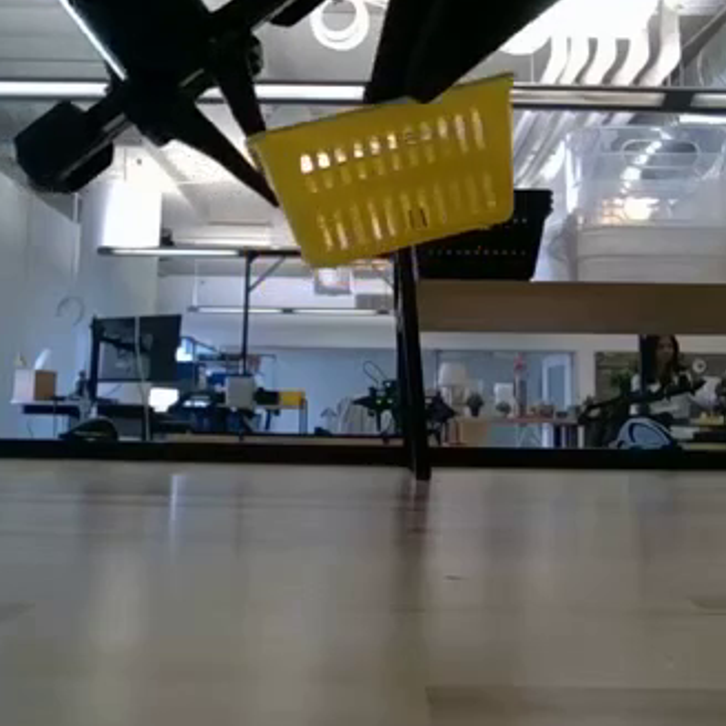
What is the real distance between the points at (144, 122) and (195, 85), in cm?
10.5
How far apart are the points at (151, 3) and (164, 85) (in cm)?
3.7
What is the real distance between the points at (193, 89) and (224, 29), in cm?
8.5
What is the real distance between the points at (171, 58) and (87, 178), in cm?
8.8
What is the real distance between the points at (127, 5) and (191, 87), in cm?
9.9
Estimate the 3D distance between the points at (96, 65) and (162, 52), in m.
0.07
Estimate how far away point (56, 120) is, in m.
0.35
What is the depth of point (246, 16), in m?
0.37
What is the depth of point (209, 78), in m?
0.45
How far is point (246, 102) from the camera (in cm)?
36.5
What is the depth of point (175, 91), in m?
0.36
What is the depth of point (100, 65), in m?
0.42
